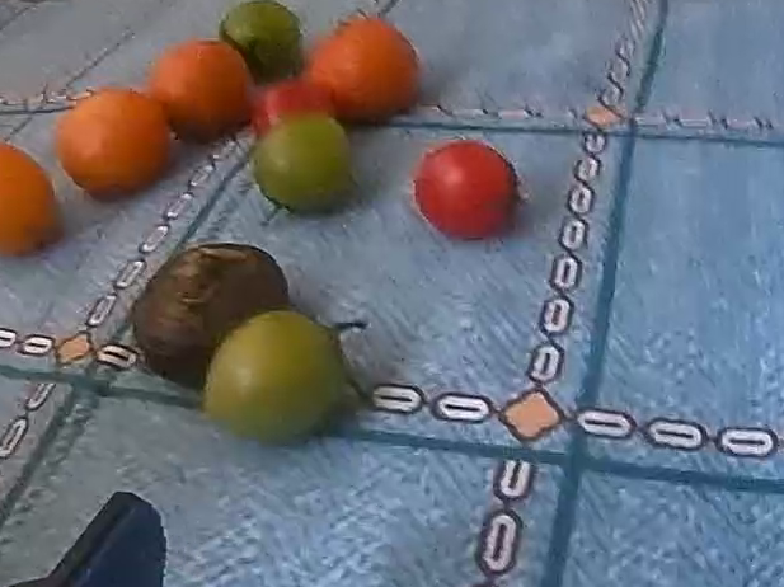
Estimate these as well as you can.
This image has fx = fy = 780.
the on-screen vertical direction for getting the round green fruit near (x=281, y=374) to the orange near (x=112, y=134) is up
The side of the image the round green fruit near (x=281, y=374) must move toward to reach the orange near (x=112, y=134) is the left.
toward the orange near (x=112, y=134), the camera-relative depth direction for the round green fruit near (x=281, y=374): farther
